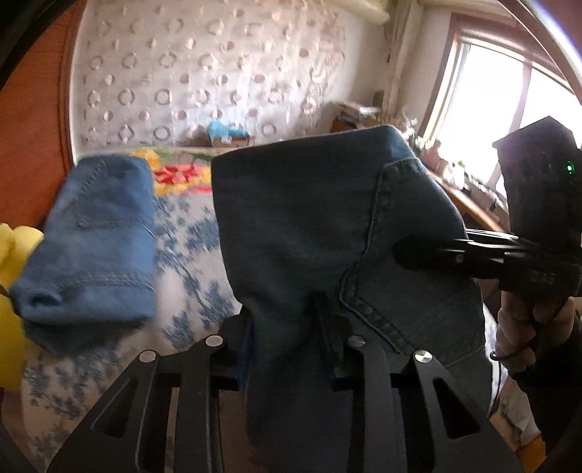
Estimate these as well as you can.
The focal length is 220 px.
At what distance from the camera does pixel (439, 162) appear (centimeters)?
128.5 centimeters
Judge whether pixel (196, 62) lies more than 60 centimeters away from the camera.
yes
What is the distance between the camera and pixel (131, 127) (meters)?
1.293 meters
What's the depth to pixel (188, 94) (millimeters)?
1332 millimeters
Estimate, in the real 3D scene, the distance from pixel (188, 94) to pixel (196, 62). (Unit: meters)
0.274 meters
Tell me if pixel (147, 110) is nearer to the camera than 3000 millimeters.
yes
